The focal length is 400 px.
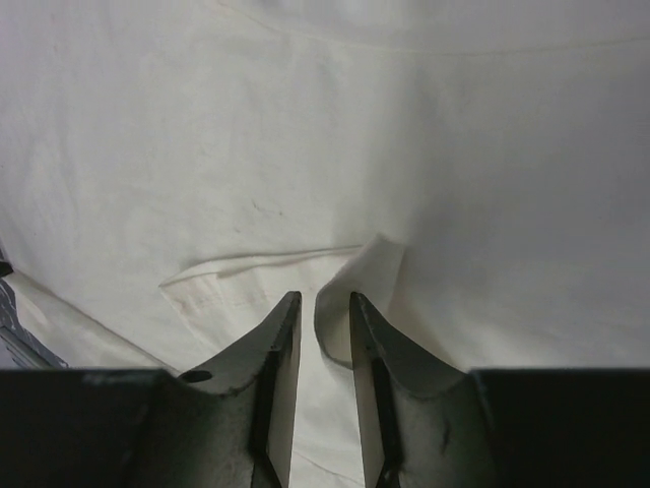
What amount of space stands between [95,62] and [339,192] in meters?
0.161

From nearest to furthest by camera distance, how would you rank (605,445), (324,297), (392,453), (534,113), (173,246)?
1. (605,445)
2. (392,453)
3. (534,113)
4. (324,297)
5. (173,246)

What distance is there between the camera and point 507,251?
129 mm

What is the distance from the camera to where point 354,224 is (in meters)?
0.159

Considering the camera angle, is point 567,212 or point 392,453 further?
point 567,212

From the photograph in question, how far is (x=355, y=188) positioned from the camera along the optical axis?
0.152 metres

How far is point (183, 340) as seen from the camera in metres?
0.290

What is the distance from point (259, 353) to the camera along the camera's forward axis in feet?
0.290

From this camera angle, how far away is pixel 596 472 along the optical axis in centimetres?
2.9

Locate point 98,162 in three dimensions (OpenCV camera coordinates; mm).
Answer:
(-149, -56, 254)

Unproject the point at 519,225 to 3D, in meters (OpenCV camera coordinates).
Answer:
(0.060, -0.007, 0.124)

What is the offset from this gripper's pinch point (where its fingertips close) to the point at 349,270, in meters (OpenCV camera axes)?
(0.010, -0.011, 0.000)

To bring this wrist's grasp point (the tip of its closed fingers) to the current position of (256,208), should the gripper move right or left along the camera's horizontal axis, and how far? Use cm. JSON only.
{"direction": "left", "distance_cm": 3.3}

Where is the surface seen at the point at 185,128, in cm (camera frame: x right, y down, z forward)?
(-7.0, -5.8, 19.3)

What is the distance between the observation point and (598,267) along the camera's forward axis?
0.116 m

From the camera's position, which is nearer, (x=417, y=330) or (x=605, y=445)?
(x=605, y=445)

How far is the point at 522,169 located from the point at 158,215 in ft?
0.657

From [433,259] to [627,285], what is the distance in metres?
0.058

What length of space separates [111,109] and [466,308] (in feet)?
0.703

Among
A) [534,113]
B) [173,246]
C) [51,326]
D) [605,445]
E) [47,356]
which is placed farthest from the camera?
[47,356]

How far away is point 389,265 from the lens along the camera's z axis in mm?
154

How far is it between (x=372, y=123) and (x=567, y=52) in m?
0.060

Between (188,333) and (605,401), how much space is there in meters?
0.277

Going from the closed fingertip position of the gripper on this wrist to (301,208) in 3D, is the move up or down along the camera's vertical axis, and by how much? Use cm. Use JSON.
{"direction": "up", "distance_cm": 3.6}

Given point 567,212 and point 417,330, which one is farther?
point 417,330

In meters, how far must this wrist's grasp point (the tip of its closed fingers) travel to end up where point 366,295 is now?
0.017

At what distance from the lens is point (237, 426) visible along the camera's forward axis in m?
0.052
